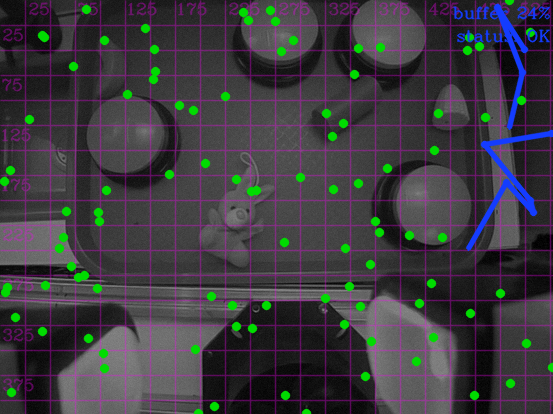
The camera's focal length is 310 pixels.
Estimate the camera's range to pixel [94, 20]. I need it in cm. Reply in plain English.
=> Roughly 28.3 cm.
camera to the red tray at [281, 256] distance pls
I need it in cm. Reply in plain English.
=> Maybe 29.0 cm.
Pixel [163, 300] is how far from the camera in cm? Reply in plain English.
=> It's about 27.3 cm away.
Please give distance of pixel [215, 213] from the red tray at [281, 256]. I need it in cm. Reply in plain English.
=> approx 7.6 cm
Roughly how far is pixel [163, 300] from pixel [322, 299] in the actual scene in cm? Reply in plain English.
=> The distance is about 14.9 cm.
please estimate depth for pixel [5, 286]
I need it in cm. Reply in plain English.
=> Around 26.0 cm.
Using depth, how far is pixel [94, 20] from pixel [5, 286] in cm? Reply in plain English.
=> 28.0 cm
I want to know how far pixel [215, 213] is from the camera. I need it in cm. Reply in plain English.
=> 26.0 cm from the camera.
